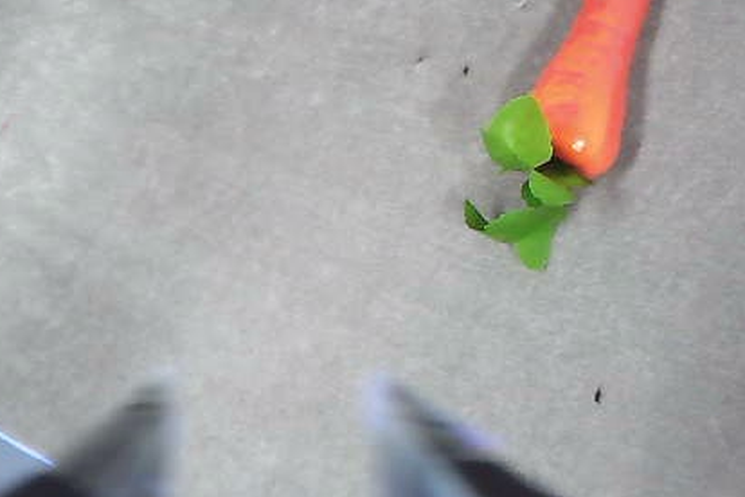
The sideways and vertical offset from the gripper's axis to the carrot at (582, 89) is 12.8cm right and 0.9cm up.
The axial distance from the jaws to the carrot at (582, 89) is 22.3cm.
